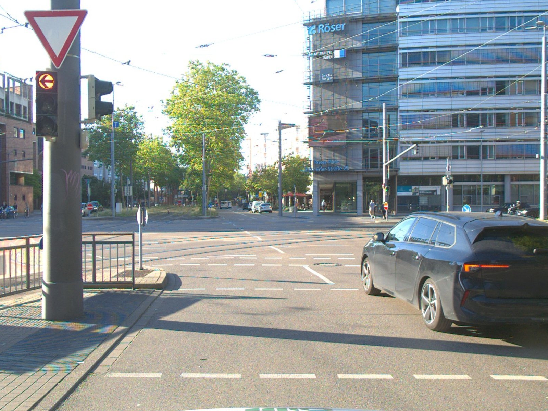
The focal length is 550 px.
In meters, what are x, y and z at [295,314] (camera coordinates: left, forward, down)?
(-0.31, 7.82, 1.47)

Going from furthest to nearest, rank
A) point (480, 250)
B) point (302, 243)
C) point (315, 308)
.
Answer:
point (302, 243) > point (315, 308) > point (480, 250)

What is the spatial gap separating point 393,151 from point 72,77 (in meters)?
64.4

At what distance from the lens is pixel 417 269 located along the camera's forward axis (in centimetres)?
752

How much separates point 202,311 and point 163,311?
1.85ft

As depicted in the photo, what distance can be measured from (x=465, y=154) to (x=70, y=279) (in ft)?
191

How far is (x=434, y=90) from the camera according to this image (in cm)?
6033

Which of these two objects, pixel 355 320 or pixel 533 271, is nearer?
pixel 533 271

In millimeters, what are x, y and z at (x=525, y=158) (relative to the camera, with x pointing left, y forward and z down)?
(-26851, 59678, -4819)

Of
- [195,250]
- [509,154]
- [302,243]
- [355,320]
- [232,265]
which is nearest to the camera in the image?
[355,320]

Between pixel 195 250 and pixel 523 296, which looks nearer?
pixel 523 296

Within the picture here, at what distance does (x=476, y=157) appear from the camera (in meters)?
60.1

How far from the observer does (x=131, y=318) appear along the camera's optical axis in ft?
24.4

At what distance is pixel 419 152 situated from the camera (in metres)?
60.6

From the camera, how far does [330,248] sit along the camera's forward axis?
61.2 feet

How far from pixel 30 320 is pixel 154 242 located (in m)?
15.4

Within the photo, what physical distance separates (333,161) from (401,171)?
759cm

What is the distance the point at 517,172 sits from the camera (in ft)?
196

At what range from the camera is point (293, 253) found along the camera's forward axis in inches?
673

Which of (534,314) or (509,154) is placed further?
(509,154)

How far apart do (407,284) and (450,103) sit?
5616 cm

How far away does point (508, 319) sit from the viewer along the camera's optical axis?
5841 mm

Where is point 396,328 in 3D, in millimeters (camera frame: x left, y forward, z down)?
(-1563, 7135, 1507)
